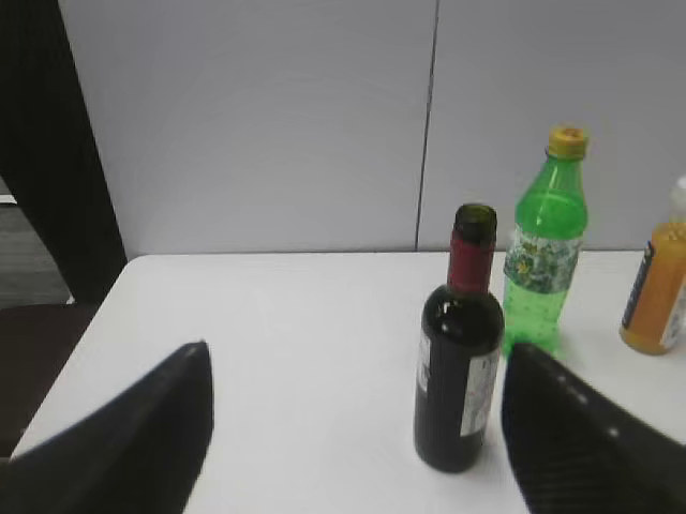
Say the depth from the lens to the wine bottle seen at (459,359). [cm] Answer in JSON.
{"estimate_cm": 36.6}
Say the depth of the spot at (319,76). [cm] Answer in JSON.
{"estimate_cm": 59.5}
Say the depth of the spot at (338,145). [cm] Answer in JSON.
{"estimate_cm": 64.0}
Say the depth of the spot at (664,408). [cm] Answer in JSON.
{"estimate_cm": 46.8}
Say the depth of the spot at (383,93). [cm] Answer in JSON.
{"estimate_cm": 60.7}
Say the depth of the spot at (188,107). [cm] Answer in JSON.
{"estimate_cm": 60.9}
